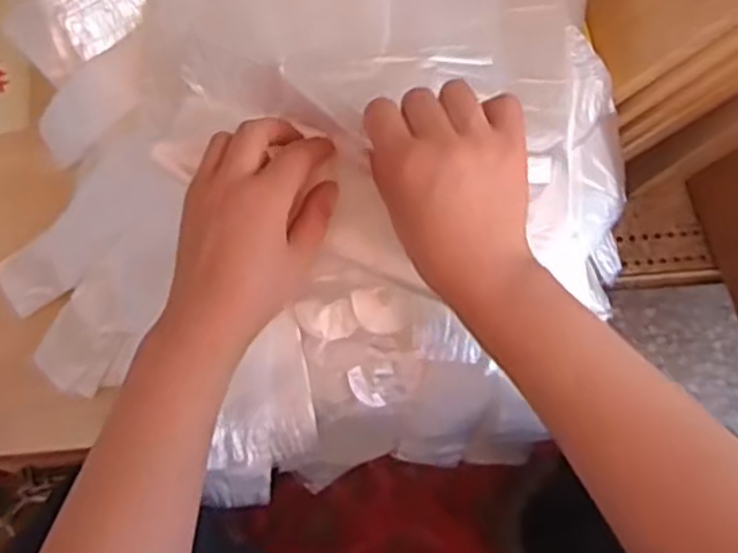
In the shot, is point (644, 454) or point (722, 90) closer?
point (644, 454)

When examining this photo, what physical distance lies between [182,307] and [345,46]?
204 mm

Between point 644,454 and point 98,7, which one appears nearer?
point 644,454

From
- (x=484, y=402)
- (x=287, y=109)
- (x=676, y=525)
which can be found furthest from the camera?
(x=484, y=402)

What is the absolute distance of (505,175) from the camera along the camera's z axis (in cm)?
42.7

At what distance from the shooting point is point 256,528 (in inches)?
33.10

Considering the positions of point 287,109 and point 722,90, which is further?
point 722,90

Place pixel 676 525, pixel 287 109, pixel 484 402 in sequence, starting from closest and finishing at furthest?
pixel 676 525 < pixel 287 109 < pixel 484 402

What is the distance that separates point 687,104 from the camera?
589 millimetres

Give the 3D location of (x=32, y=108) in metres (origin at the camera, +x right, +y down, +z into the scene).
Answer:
(-0.257, -0.128, 0.588)

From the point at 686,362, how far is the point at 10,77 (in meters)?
0.756

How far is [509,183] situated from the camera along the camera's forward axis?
0.428 meters

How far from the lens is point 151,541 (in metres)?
0.389

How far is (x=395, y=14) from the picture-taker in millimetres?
521

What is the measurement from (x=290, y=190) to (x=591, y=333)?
17.3 centimetres

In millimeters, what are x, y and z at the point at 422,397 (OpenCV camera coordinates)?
(33, 75, 520)

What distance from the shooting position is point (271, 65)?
455 millimetres

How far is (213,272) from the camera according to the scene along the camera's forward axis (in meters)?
0.420

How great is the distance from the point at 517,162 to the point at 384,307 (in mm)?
124

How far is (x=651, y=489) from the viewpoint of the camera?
396 mm

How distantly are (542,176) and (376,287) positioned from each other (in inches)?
4.67

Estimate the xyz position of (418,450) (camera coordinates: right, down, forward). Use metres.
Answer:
(0.031, 0.110, 0.533)

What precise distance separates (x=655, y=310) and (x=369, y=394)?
53.2 cm
